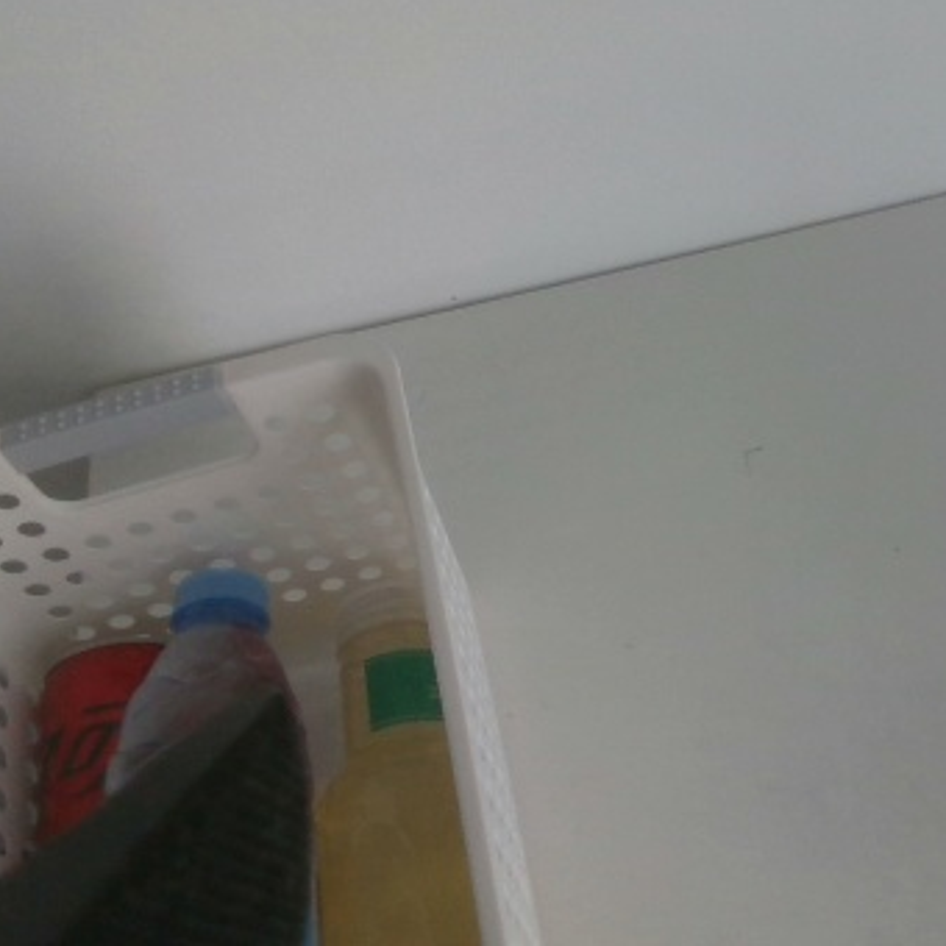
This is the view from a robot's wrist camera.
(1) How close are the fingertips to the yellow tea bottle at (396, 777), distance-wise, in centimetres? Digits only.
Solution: 30.6
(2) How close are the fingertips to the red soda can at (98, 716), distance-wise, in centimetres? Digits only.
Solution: 36.4
